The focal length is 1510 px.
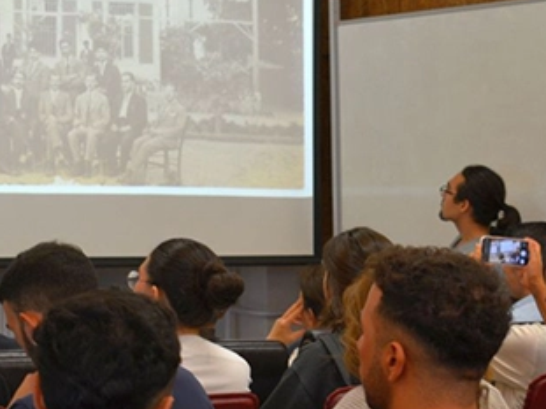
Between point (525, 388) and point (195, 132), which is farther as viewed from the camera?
point (195, 132)

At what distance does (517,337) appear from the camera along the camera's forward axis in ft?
12.5

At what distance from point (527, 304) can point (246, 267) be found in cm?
307

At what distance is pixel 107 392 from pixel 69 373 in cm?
5

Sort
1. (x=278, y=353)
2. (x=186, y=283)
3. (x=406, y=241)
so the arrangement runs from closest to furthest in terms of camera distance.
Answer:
(x=186, y=283) < (x=278, y=353) < (x=406, y=241)

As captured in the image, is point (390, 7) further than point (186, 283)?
Yes

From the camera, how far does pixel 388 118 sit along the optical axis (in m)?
7.11

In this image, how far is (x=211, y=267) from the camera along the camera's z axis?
357 centimetres

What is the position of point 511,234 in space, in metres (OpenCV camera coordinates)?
(0.95, 0.12, 6.05)

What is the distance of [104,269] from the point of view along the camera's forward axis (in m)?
7.45

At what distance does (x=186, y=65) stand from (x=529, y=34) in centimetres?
166

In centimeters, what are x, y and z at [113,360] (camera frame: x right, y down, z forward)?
(-19, 19, 180)

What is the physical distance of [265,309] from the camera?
25.2ft

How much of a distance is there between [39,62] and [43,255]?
13.3 feet

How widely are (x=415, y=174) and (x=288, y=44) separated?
2.97ft

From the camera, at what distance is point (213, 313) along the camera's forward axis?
11.9ft

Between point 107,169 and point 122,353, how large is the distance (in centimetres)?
541

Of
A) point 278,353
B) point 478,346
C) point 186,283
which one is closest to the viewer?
point 478,346

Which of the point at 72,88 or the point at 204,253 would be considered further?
the point at 72,88

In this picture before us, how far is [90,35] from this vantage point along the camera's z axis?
7170mm

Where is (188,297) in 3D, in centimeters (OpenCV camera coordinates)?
(-20, 22, 358)

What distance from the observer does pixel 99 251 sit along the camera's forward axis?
7.10m

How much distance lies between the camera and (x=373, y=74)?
717 centimetres
